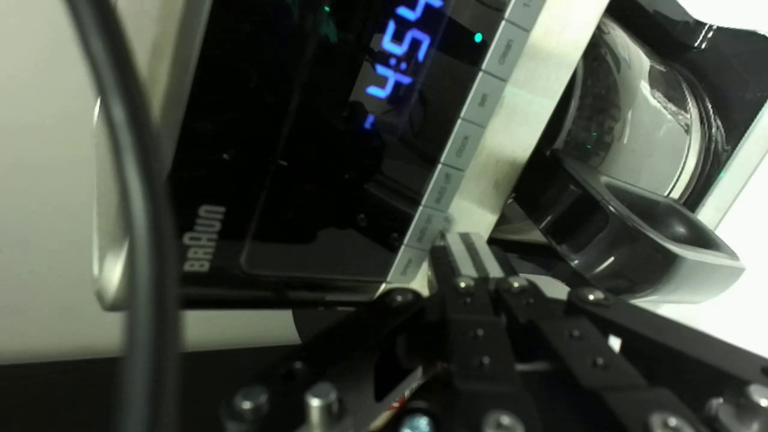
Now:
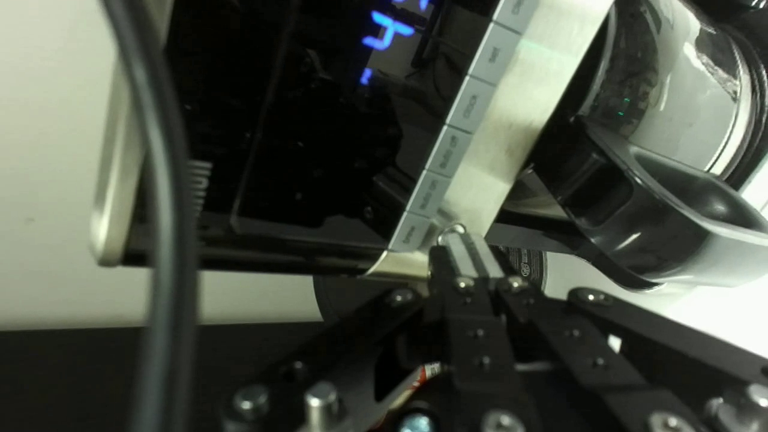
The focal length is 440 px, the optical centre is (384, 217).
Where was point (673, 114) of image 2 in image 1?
[635, 146]
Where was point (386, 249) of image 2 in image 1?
[385, 281]
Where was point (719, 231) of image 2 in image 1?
[683, 252]
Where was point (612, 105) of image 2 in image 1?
[582, 139]
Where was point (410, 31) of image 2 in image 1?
[409, 80]
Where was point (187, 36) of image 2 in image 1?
[207, 90]
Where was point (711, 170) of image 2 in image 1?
[670, 195]
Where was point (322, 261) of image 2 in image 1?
[324, 295]
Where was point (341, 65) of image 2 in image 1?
[347, 112]
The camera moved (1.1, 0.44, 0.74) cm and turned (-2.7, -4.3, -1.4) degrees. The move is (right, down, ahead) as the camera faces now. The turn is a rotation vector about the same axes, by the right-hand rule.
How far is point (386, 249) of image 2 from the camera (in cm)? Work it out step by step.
Same point in image 1: (385, 281)
Lens distortion: small
With the camera's turn undone = (385, 281) rotated by (2.7, 4.3, 1.4) degrees = (417, 261)
Shift in x = 417 - 386 = 31 px
Pixels from centre = 417 - 384 = 33 px
Depth = (focal length * move right - pixels from centre * move ahead) / shift = (440 * 1.1 - 33 * 0.74) / 31 = (484 - 24.42) / 31 = 459.58 / 31 = 14.8 cm
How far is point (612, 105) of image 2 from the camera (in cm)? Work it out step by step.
Same point in image 1: (582, 139)
Lens distortion: small
With the camera's turn undone = (582, 139) rotated by (2.7, 4.3, 1.4) degrees = (628, 120)
Shift in x = 628 - 612 = 16 px
Pixels from centre = 628 - 384 = 244 px
Depth = (focal length * move right - pixels from centre * move ahead) / shift = (440 * 1.1 - 244 * 0.74) / 16 = (484 - 180.56) / 16 = 303.44 / 16 = 19.0 cm
